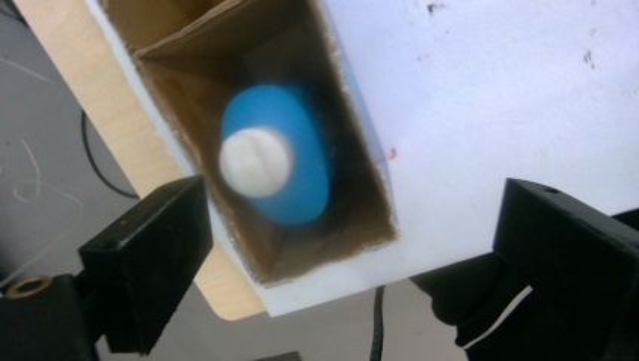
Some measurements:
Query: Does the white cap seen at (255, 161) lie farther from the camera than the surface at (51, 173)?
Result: No
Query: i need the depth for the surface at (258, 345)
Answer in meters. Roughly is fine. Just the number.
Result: 1.23
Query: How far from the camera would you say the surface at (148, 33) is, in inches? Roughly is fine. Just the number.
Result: 7
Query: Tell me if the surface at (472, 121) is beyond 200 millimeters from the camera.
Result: Yes
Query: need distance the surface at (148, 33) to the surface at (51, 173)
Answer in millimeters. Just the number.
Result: 1254
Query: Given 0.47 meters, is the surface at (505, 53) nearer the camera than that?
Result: Yes
